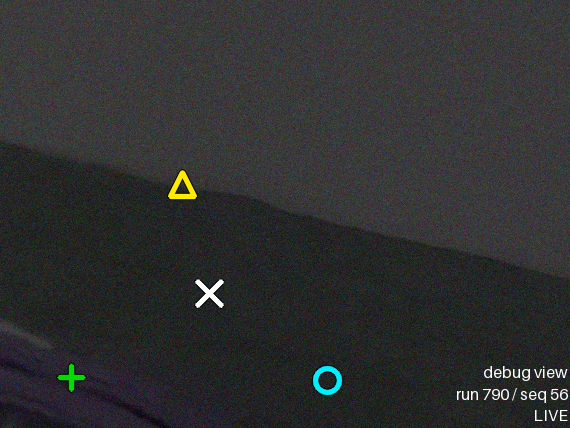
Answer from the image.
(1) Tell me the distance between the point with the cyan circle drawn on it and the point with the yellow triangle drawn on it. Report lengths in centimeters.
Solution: 19.1 cm
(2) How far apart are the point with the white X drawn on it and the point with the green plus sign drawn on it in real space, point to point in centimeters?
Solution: 31.4 cm
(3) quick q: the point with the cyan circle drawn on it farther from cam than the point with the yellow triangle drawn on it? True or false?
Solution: False
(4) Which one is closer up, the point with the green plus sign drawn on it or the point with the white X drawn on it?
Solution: The point with the green plus sign drawn on it
